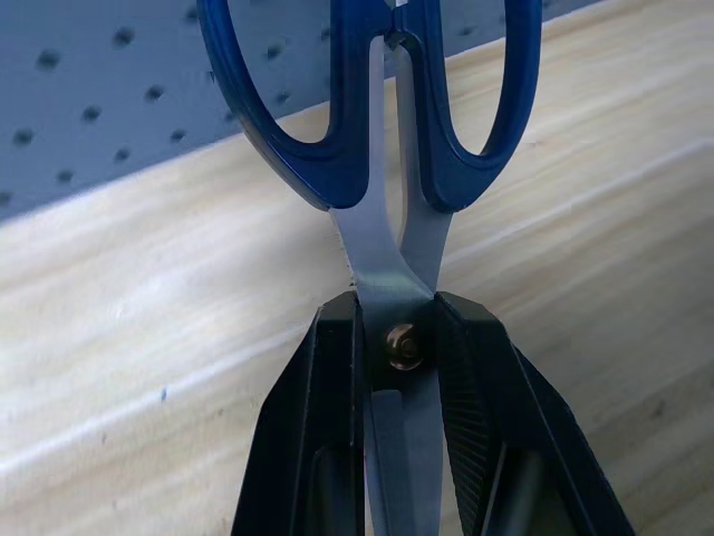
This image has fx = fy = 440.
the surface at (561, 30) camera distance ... 9.8 in.
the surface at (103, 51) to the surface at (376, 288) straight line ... 6.4 in.
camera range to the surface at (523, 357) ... 2.9 in.
